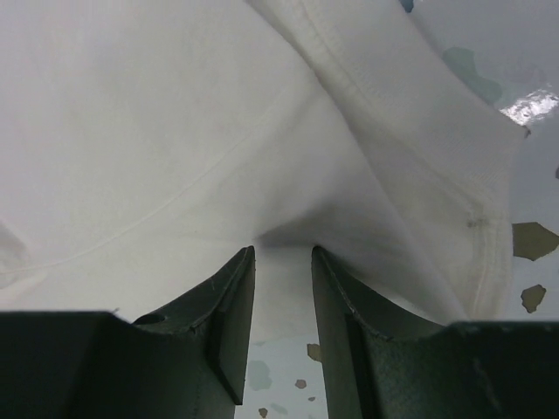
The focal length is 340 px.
Input: What's the depth of the point at (86, 114) in this frame?
(A) 16 cm (B) 27 cm (C) 9 cm (D) 47 cm
Output: (A)
Input: Find the distance between the point at (472, 221) and the camera.
(A) 1 cm (B) 6 cm (C) 13 cm (D) 3 cm
Output: (C)
Input: Can you see whether the point at (386, 240) or the point at (474, 57) is farther from the camera?
(A) the point at (386, 240) (B) the point at (474, 57)
Output: (A)
Input: Is the camera more than 19 cm away from the point at (421, 281)?
(A) No (B) Yes
Output: (A)
Input: Please report the distance between the lens and the point at (175, 146).
(A) 64 cm (B) 31 cm (C) 15 cm
Output: (C)
Input: Checking: how far is the point at (474, 57) from the point at (421, 281)?
(A) 6 cm (B) 9 cm
Output: (B)
